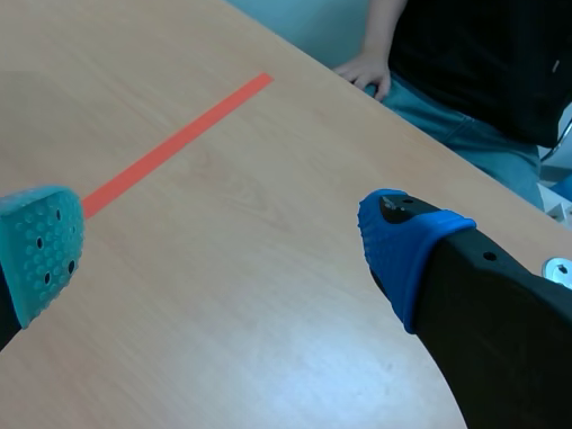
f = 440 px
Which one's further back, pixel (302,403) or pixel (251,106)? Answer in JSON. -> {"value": "pixel (251,106)"}
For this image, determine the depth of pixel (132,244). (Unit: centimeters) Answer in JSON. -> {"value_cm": 41.0}
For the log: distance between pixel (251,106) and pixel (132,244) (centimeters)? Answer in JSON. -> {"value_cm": 24.7}
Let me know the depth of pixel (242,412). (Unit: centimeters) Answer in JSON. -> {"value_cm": 36.2}
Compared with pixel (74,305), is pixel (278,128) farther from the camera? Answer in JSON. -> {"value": true}
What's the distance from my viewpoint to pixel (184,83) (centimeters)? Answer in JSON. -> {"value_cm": 54.6}
